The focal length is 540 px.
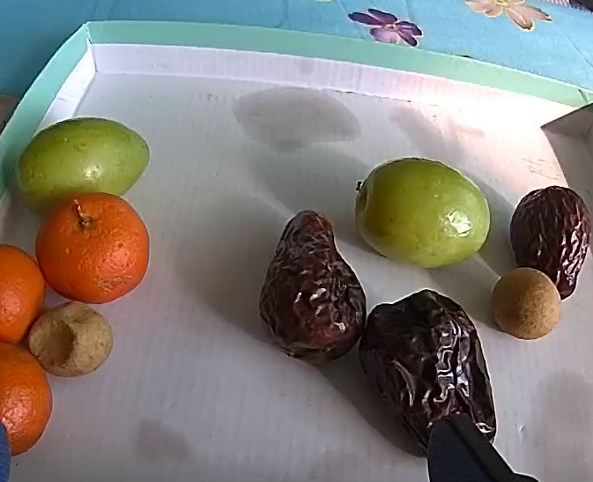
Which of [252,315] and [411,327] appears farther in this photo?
[252,315]

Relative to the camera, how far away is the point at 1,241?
18.3 cm

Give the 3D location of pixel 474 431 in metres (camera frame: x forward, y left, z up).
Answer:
(0.100, -0.037, -0.037)

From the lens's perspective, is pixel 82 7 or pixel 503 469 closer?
pixel 503 469

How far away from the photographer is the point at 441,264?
0.194 m

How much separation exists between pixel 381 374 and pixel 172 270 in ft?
0.279

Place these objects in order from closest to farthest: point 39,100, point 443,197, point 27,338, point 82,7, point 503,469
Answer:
1. point 503,469
2. point 27,338
3. point 443,197
4. point 39,100
5. point 82,7

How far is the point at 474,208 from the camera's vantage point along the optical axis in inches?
7.36

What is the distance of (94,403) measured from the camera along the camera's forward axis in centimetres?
15.7

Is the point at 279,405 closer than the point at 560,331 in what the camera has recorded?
Yes

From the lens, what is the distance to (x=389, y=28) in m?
0.330

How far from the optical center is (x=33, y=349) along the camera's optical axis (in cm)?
14.9

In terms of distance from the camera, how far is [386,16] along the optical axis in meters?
0.341

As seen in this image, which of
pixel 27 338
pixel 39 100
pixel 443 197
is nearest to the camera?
pixel 27 338

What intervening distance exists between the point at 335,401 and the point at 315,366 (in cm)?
1.4

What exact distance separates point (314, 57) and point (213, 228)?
11.3cm

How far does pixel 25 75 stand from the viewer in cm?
26.7

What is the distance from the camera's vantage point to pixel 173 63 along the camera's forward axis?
264 millimetres

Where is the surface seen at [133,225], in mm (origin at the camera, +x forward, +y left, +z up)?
(172, 53, 5)

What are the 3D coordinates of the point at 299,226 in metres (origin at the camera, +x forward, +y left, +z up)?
(0.183, -0.001, 0.005)

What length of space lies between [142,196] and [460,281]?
0.132 meters

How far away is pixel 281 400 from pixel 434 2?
32.4cm

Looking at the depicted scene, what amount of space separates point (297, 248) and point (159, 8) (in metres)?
0.227
